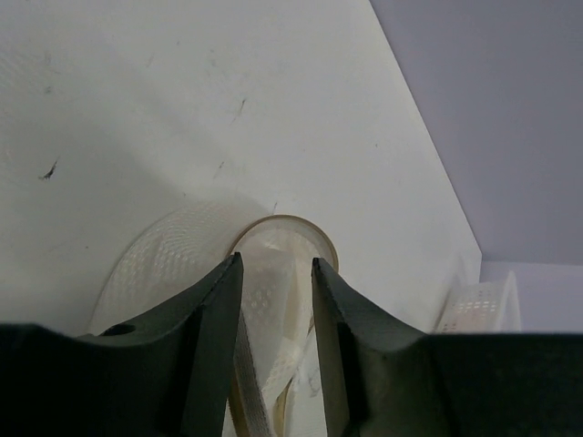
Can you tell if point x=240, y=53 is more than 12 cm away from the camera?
Yep

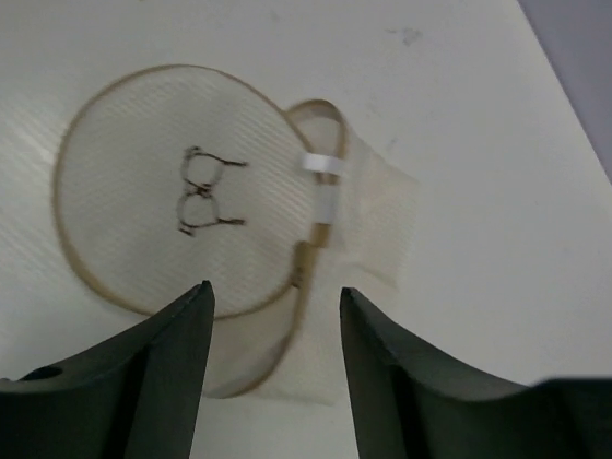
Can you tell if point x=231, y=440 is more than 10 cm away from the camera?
Yep

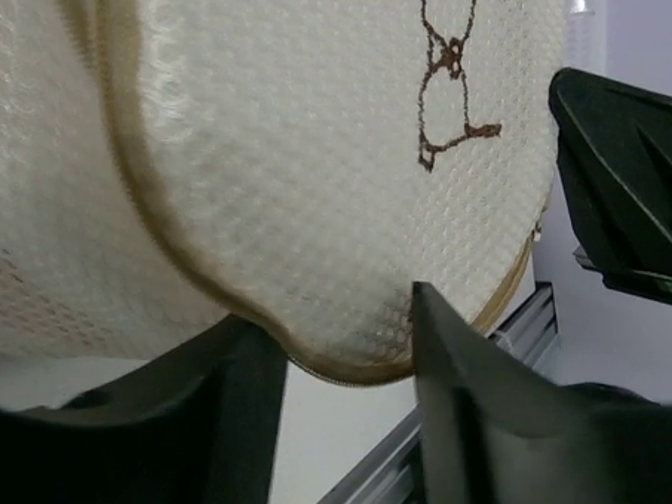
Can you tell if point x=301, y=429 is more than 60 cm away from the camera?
Nope

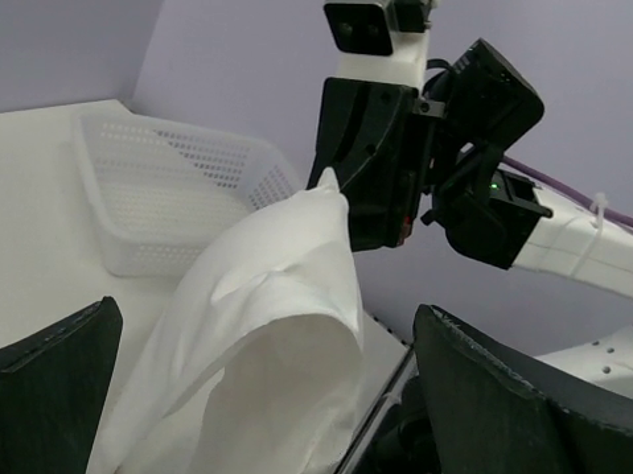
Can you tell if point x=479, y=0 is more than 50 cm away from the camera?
Yep

